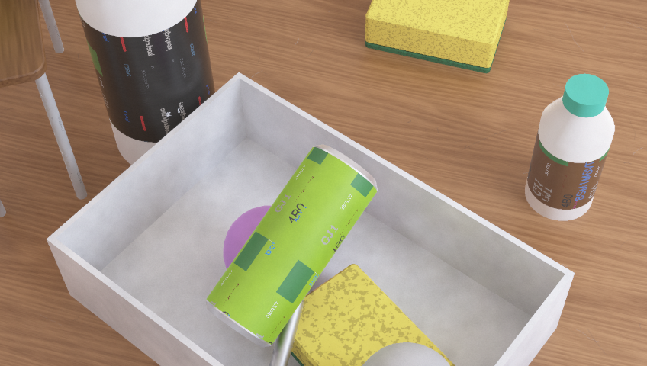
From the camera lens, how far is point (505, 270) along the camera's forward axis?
720 mm

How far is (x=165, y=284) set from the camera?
0.761 metres

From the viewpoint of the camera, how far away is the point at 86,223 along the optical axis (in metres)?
0.722

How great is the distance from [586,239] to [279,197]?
0.257m

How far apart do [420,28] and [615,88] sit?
176 millimetres

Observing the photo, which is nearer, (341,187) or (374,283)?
(341,187)

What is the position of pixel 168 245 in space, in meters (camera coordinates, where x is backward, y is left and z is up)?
(-0.782, 0.120, -0.049)

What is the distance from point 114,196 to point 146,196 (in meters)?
0.038

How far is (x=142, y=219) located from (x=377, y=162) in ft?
0.619

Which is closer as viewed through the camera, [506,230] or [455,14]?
[506,230]

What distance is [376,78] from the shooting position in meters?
0.888

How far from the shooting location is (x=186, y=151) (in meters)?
0.781

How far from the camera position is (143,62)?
72.5 centimetres

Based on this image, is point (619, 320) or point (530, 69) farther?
point (530, 69)

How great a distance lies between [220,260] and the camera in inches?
30.43

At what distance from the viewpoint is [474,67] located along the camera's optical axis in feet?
2.908

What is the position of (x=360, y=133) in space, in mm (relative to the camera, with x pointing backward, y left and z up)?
(-850, -31, 41)
